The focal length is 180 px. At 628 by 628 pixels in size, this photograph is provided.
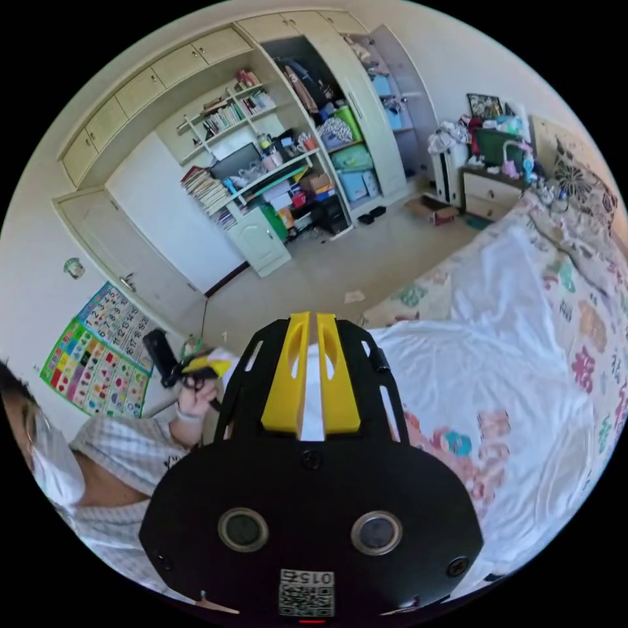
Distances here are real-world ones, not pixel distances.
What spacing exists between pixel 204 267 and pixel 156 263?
647mm

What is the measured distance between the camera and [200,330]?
191.5 cm

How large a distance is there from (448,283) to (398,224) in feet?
4.613

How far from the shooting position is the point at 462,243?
3.559ft

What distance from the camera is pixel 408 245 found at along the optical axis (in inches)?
51.98

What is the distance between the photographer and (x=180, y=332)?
1.542 m

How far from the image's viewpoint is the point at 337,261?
1564 millimetres

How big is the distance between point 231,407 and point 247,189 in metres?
1.796

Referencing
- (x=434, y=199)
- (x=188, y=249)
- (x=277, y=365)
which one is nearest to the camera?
(x=277, y=365)

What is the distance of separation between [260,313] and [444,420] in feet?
5.046

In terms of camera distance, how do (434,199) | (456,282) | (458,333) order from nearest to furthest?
1. (458,333)
2. (456,282)
3. (434,199)

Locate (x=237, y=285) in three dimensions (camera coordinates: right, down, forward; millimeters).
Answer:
(-976, -420, 2182)

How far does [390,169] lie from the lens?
149.9 centimetres

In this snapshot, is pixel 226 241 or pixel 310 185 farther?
pixel 226 241

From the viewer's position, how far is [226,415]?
6.1 centimetres

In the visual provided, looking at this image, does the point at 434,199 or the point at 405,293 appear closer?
the point at 405,293

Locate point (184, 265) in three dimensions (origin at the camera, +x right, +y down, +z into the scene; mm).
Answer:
(-1732, -711, 2031)

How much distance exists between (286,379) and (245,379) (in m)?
0.018

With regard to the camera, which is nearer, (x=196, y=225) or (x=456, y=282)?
(x=456, y=282)

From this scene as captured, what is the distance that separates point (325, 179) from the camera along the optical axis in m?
1.456

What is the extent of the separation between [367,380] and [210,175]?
76.73 inches

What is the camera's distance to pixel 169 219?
1585mm

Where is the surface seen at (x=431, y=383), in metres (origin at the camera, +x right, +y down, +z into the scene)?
(0.245, 0.135, 0.329)
